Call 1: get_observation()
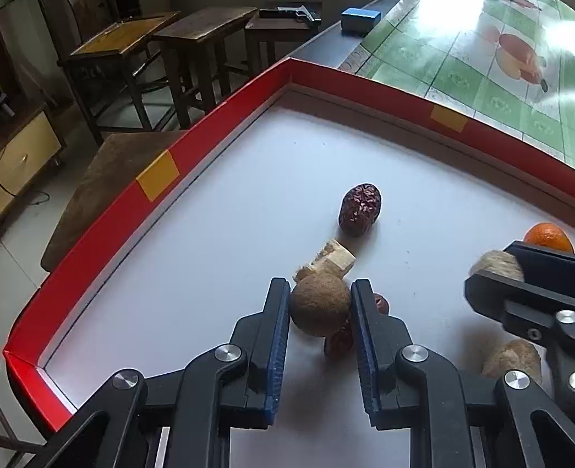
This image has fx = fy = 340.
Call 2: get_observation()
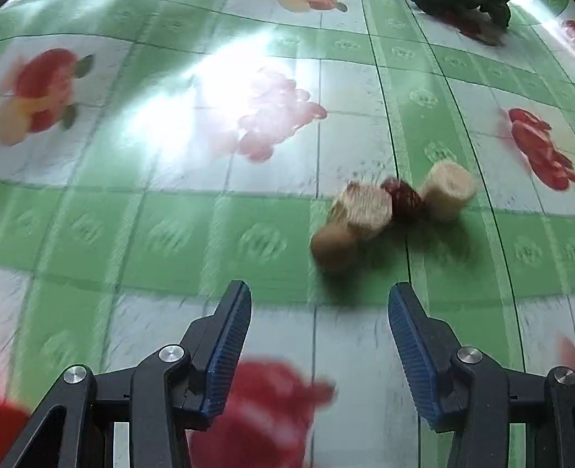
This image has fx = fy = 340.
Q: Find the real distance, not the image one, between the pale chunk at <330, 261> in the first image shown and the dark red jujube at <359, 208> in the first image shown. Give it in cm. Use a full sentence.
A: In the real scene, the pale chunk at <330, 261> in the first image shown and the dark red jujube at <359, 208> in the first image shown are separated by 3.9 centimeters, point to point.
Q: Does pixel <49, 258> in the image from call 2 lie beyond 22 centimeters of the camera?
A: No
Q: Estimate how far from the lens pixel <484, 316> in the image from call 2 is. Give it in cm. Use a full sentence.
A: From where the picture was taken, pixel <484, 316> in the image from call 2 is about 14.8 centimeters away.
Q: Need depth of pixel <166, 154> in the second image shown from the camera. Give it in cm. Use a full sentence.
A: Along the camera's viewing axis, pixel <166, 154> in the second image shown is 19.1 centimeters out.
